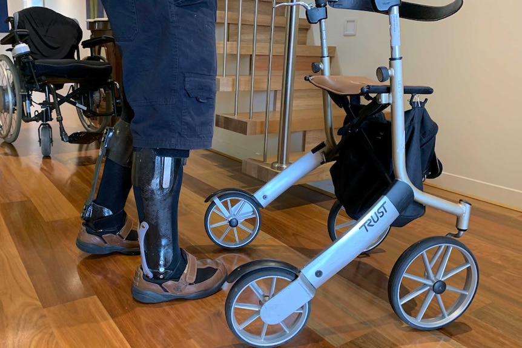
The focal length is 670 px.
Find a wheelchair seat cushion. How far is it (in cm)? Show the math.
Pixel: (72, 71)
Opposite edges: (34, 69), (111, 72)
Apparent size = sqrt((111 - 34)^2 + (72 - 69)^2) = 77 px
True size ≈ 40.5 cm
Depth = focal length * true size / apparent size = 670 * 40.5 / 77 = 352.4 cm
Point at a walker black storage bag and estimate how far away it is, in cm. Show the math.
Pixel: (378, 166)
Opposite edges: (337, 198), (434, 122)
Apparent size = sqrt((434 - 337)^2 + (198 - 122)^2) = 123 px
True size ≈ 38.3 cm
Depth = focal length * true size / apparent size = 670 * 38.3 / 123 = 208.6 cm
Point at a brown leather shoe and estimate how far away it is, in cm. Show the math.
Pixel: (181, 285)
Opposite edges: (132, 292), (225, 274)
Apparent size = sqrt((225 - 132)^2 + (292 - 274)^2) = 95 px
True size ≈ 29.1 cm
Depth = focal length * true size / apparent size = 670 * 29.1 / 95 = 205.2 cm
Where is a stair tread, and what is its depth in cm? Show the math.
Pixel: (273, 120)
Opposite edges: (216, 124), (343, 118)
Apparent size = sqrt((343 - 216)^2 + (124 - 118)^2) = 127 px
True size ≈ 57.3 cm
Depth = focal length * true size / apparent size = 670 * 57.3 / 127 = 302.3 cm
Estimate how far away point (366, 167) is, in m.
2.10
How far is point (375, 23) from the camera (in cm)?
360.6
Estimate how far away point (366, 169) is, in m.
2.10
